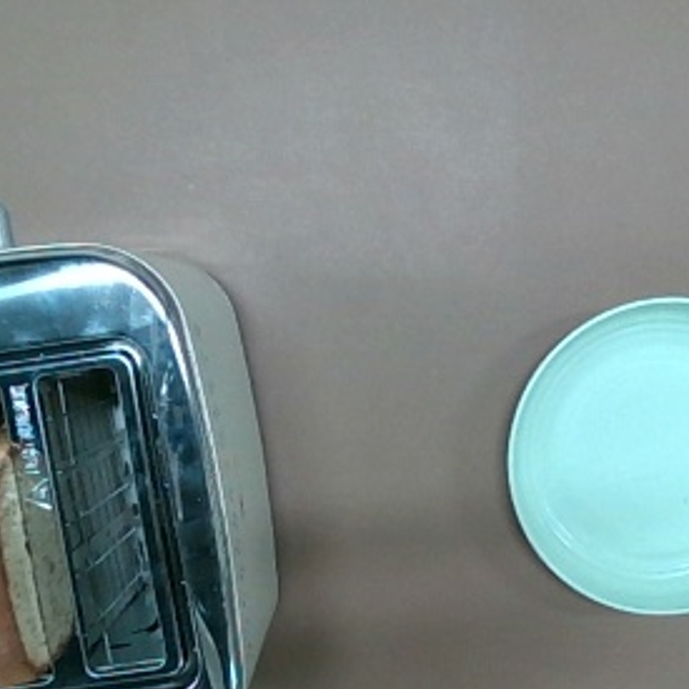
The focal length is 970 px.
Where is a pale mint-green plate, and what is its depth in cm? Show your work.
Location: (667, 442)
Endpoints: (667, 299), (667, 612)
Span in the image = 612 - 299 = 313 px
Physical span ≈ 19.6 cm
Distance from the camera = focal length · physical span / span in the image = 970 · 19.6 / 313 = 60.7 cm
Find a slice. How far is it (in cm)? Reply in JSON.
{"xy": [11, 564], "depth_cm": 40.0}
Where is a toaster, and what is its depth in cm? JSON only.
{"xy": [93, 354], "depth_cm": 42.3}
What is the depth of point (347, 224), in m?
0.60
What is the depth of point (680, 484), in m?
0.61
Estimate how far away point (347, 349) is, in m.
0.61
